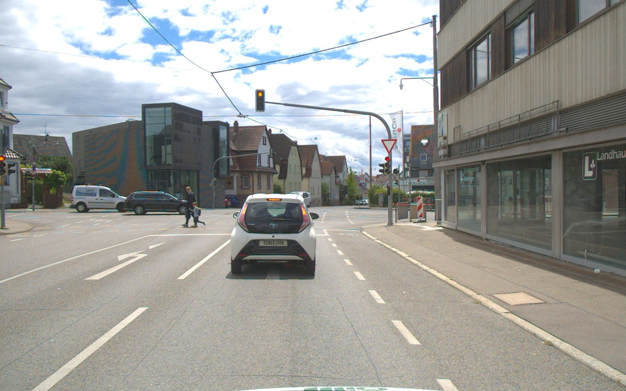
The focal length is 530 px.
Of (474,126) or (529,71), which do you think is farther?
(474,126)

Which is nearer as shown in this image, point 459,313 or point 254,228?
point 459,313

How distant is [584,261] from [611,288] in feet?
8.76

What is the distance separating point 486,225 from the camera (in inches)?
639

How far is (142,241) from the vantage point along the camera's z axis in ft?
56.2

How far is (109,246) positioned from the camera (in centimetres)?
1567

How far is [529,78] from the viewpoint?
1256 cm

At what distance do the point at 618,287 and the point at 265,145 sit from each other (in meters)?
68.5

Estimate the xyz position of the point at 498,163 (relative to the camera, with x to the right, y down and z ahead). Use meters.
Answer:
(5.52, -0.84, 16.14)

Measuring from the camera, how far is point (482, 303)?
25.2ft

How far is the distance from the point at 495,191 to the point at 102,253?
1385 centimetres

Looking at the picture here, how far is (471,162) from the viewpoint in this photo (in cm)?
1680

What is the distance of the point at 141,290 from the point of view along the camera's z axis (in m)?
8.22

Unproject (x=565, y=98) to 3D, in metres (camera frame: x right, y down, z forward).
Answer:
(5.10, -1.84, 10.87)

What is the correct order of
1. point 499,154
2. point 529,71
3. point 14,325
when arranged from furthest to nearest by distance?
1. point 499,154
2. point 529,71
3. point 14,325

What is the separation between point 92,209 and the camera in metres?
37.1

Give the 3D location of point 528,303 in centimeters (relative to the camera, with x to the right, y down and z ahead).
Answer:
(294, 149, 736)

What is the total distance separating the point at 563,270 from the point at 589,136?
7.89 ft

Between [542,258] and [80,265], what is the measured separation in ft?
32.9

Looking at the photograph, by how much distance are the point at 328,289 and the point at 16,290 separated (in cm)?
498

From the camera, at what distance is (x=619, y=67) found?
29.4ft

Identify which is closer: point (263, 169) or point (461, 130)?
point (461, 130)

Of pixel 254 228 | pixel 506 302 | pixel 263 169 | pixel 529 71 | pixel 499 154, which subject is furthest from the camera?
pixel 263 169
